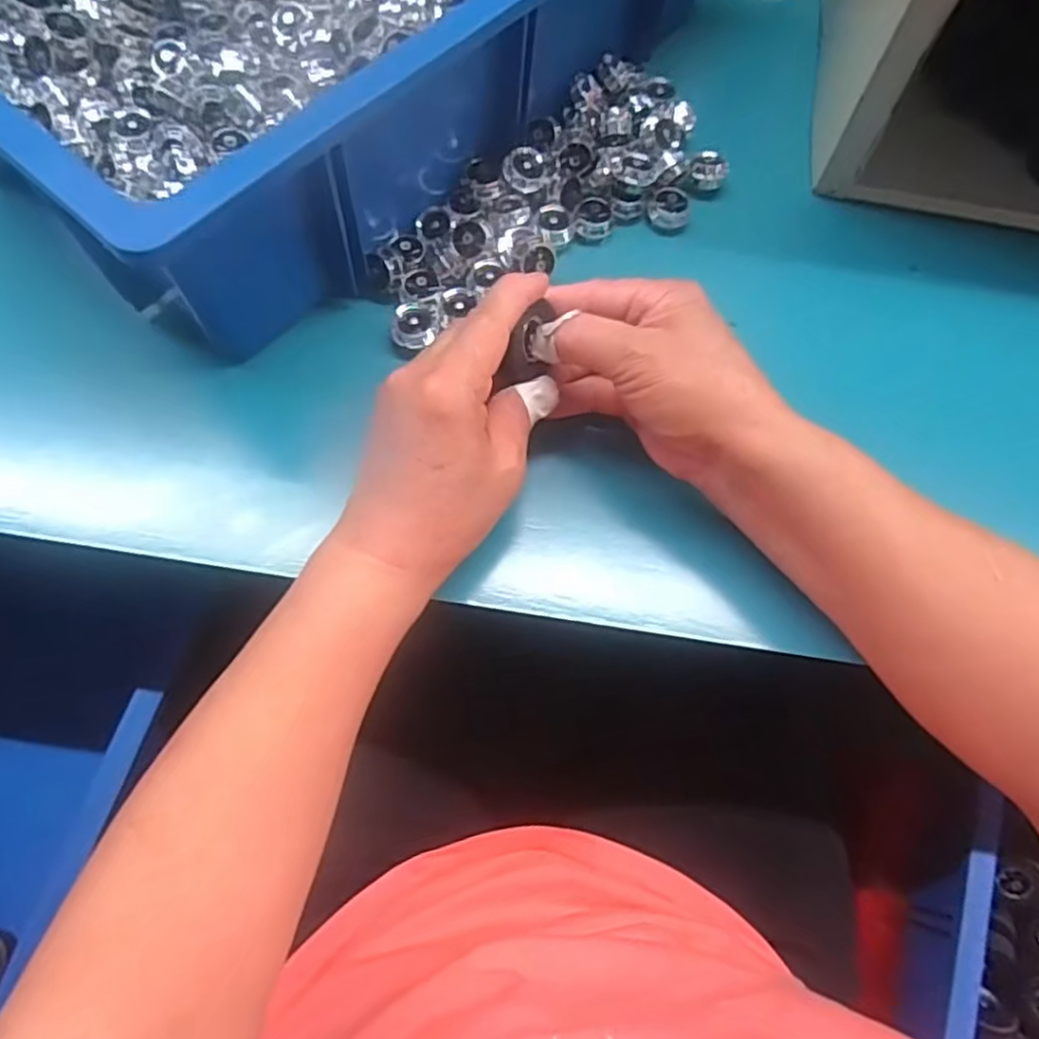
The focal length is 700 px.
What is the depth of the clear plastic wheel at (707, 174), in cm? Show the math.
Opposite edges: (707, 149), (707, 194)
Real size ≈ 2.7 cm
Apparent size = 194 − 149 = 45 px
Distance = focal length × real size ÷ apparent size = 700 × 2.7 ÷ 45 = 42.0 cm
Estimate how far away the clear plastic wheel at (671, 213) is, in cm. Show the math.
Opposite edges: (668, 186), (668, 234)
Real size ≈ 2.8 cm
Apparent size = 234 − 186 = 48 px
Distance = focal length × real size ÷ apparent size = 700 × 2.8 ÷ 48 = 40.8 cm
